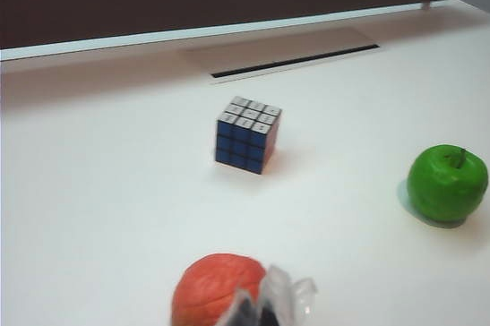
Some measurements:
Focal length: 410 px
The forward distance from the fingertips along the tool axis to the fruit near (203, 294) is 11.6 centimeters.
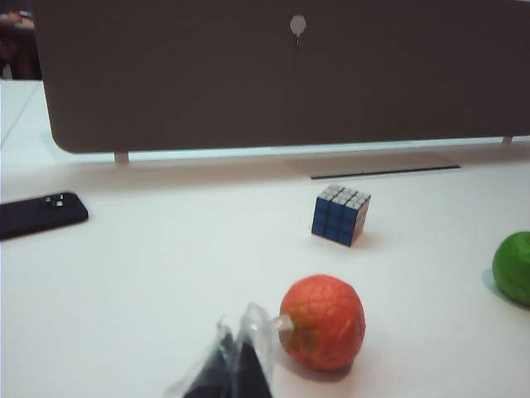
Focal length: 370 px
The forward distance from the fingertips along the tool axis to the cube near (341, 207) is 35.2 centimeters.
